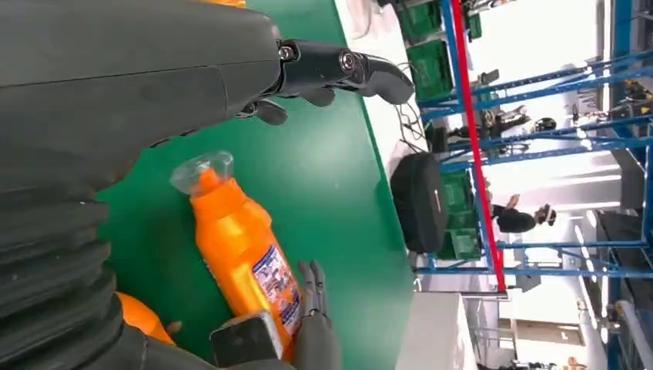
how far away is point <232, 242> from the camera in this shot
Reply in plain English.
The z-distance from the camera to point <232, 242> is 32.3 centimeters.
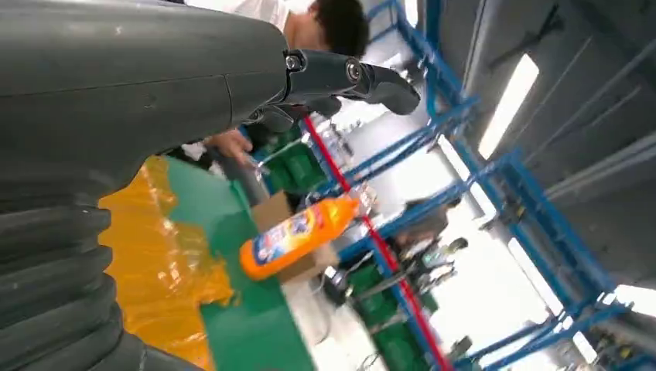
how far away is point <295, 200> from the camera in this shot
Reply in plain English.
The z-distance from the camera to point <295, 200> is 84.9 centimeters.
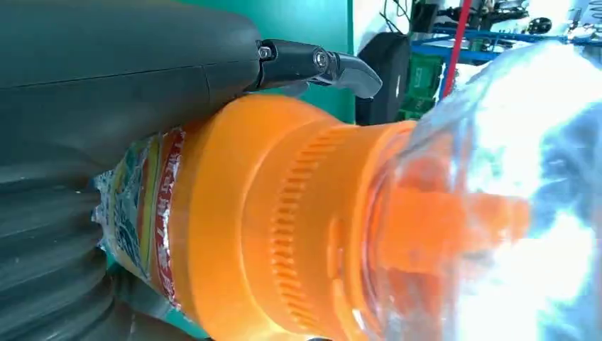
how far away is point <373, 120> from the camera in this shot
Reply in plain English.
The z-distance from the camera to point <373, 120> is 91.3 centimeters.
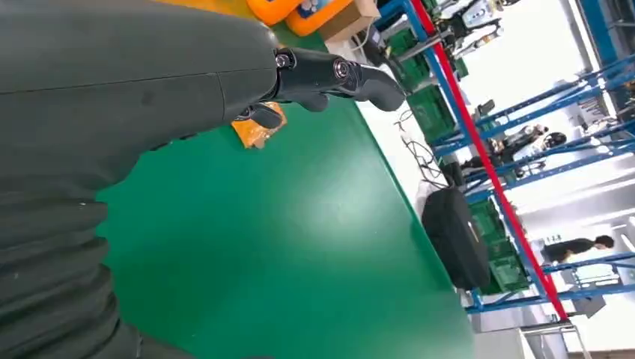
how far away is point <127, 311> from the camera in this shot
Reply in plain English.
The z-distance from the camera to point <127, 311> is 24.1 centimeters.
